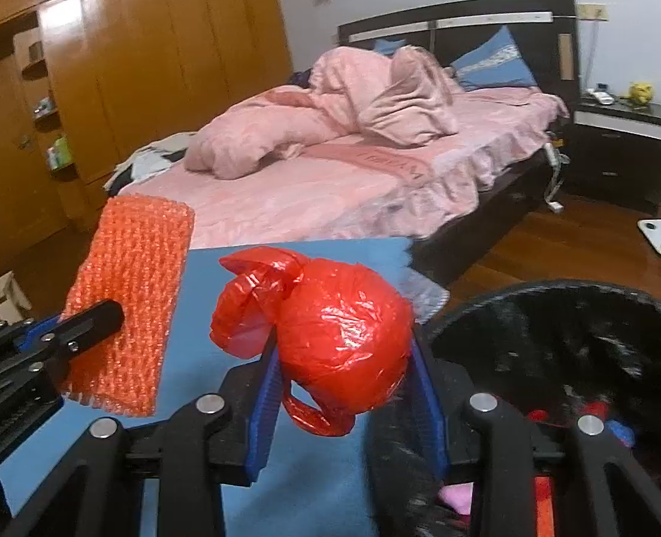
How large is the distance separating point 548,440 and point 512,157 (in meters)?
1.42

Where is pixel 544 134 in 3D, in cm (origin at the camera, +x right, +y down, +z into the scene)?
(94.0, -57.7, 134.5)

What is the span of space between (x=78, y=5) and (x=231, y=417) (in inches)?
136.63

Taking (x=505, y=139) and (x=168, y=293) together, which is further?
(x=505, y=139)

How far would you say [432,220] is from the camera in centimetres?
100.0

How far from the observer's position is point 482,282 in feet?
3.82

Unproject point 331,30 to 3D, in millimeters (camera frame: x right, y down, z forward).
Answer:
(-8, -2044, 2706)

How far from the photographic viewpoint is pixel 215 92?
3.00 metres

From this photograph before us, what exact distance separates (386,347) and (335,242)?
1.550ft

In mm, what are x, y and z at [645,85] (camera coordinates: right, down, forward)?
(1496, -837, 1099)

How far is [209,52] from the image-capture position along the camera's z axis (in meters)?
2.81

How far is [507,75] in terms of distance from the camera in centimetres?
152.0

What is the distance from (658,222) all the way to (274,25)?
141.18 inches

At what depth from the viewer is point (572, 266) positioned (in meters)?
1.12

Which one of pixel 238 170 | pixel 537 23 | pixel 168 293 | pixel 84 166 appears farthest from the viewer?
pixel 84 166

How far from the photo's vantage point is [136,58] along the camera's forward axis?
7.938 ft

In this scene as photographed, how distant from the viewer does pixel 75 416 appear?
13.42 inches

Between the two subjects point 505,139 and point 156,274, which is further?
point 505,139

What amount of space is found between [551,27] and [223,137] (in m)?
1.74

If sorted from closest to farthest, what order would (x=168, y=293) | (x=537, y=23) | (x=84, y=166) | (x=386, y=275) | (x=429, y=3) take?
(x=168, y=293), (x=386, y=275), (x=537, y=23), (x=429, y=3), (x=84, y=166)

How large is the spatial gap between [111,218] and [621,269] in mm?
1427

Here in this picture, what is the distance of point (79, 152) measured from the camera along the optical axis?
242.2 cm

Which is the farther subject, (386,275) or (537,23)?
(537,23)
